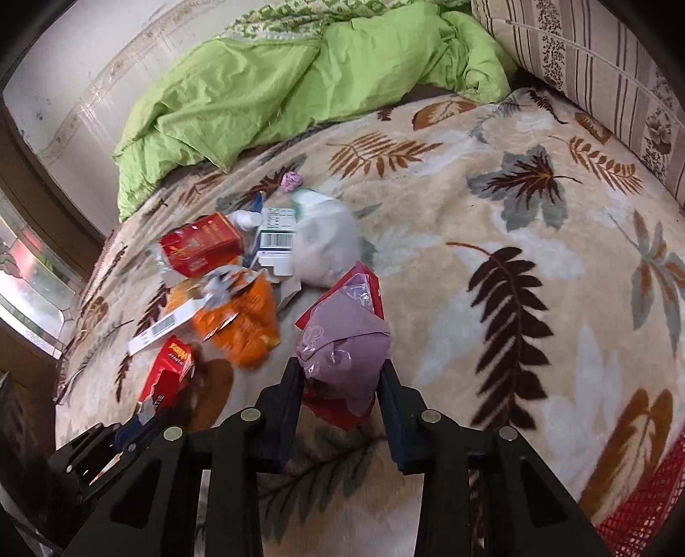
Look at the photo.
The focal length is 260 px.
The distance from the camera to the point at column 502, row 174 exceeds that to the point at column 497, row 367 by 89 mm.
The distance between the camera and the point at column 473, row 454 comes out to 63 mm.
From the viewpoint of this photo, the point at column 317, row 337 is 109 mm away.
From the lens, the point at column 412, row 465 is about 65 mm away.
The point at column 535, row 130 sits 252 mm from the camera.
